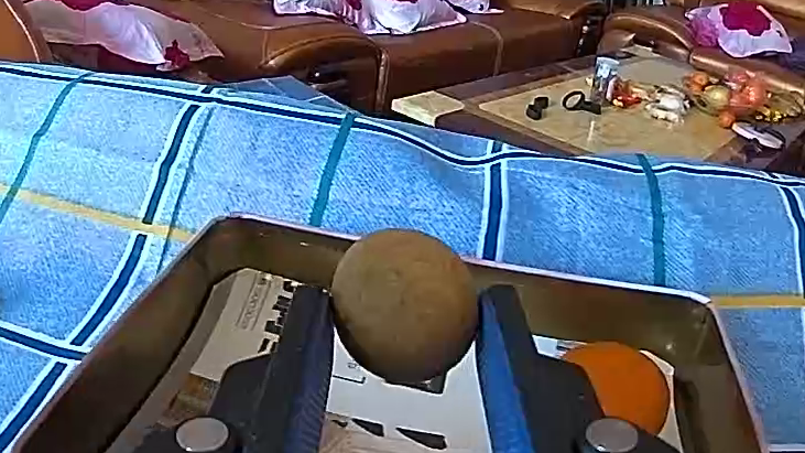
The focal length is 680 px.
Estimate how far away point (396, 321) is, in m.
0.109
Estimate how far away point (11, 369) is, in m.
0.220
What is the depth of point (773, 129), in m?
1.683
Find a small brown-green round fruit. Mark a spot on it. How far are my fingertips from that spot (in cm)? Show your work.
Where the fingertips would meet: at (403, 316), depth ≈ 12.9 cm
Small brown-green round fruit: at (404, 293), depth ≈ 11.0 cm
Ahead = object depth − fingertip depth = 11.0 − 12.9 = -1.9 cm
Right of the fingertips ≈ 0.0 cm
Down from the fingertips ≈ -0.9 cm
Total distance = √(ahead² + right² + down²) = √((-1.9)² + 0.0² + (-0.9)²) = 2.1 cm
